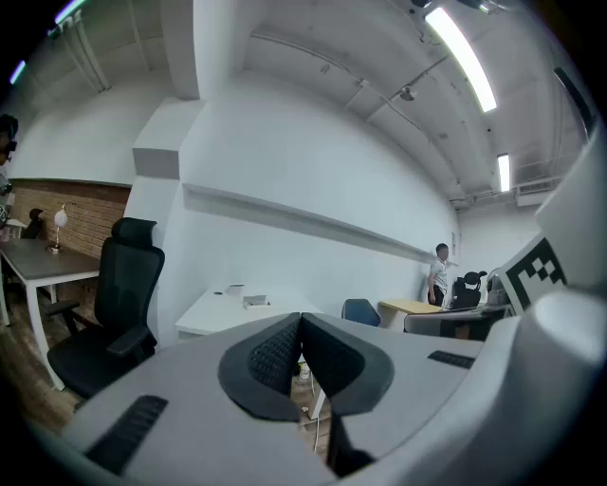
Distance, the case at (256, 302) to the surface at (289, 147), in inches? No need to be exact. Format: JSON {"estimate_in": 45}
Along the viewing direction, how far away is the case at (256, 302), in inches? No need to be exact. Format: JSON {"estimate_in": 30}
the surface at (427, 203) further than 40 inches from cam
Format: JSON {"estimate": true}
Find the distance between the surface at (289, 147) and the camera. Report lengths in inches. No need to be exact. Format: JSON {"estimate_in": 40}
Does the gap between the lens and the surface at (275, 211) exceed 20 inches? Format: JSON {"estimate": true}
